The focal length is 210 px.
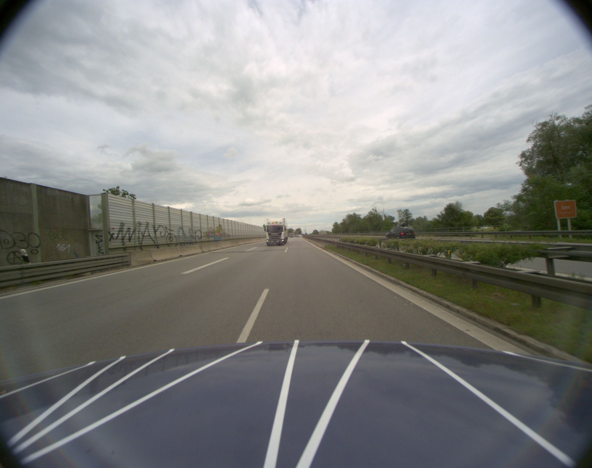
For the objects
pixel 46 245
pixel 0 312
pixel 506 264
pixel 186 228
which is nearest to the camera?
pixel 506 264

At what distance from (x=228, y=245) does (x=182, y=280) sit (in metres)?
20.9

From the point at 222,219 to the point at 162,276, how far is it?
22.8 metres

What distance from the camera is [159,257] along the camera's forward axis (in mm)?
14095

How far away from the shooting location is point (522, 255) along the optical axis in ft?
14.2

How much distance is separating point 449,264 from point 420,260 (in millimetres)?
1324

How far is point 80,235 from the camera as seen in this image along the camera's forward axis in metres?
11.4

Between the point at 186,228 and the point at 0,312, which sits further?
the point at 186,228

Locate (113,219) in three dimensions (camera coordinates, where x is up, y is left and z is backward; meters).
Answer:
(1.00, 10.85, -12.30)

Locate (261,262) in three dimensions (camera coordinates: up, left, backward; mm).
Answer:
(-1578, 2145, -12599)

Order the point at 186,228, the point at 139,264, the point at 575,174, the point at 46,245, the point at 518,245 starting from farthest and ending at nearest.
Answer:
the point at 575,174, the point at 186,228, the point at 518,245, the point at 139,264, the point at 46,245

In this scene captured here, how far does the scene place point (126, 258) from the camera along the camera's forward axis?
1145cm

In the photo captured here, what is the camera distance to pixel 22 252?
8.86 metres

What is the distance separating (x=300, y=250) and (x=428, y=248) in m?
13.6

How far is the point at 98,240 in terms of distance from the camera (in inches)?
466

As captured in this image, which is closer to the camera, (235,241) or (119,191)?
(235,241)

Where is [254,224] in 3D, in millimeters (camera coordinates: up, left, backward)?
(3041, 11264, -54876)

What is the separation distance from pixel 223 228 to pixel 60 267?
2312cm

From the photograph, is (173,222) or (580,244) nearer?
(580,244)

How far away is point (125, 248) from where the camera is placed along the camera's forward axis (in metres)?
12.9

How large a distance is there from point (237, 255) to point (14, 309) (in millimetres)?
12555

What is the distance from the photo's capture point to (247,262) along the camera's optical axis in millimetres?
12534

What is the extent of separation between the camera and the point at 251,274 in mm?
8929
